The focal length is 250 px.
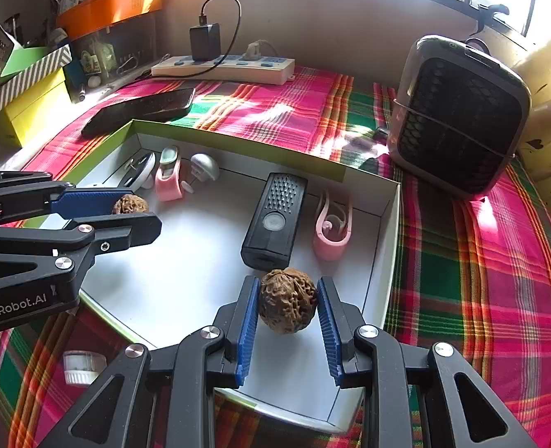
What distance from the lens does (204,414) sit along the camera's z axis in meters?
0.048

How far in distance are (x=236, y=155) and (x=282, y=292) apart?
0.400 feet

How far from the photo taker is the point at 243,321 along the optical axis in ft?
0.284

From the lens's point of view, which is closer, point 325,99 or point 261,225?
point 261,225

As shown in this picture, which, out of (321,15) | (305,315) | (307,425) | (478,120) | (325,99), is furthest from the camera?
(321,15)

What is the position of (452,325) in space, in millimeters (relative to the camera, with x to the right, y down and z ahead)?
(114, 67, 125)

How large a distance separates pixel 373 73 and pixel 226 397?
514 mm

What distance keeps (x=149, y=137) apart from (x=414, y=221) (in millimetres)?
246

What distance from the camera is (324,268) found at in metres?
0.151

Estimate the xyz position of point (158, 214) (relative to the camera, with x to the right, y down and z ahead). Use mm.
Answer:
(-87, -7, 175)

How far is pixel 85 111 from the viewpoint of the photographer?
339 mm

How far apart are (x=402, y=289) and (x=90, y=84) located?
0.666 metres

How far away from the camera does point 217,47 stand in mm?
355

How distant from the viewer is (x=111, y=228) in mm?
107

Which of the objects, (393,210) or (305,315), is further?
(393,210)

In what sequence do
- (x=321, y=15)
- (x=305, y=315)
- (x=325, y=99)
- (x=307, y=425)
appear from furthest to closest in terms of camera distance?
(x=321, y=15)
(x=325, y=99)
(x=305, y=315)
(x=307, y=425)

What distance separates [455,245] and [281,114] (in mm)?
224

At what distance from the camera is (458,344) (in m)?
0.116

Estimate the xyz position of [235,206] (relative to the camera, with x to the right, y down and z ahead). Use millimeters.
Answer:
(-29, -13, 181)

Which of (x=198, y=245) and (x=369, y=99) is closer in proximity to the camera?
(x=198, y=245)

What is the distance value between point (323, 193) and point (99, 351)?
0.180m

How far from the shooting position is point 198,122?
0.259m

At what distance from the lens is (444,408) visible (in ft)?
0.136
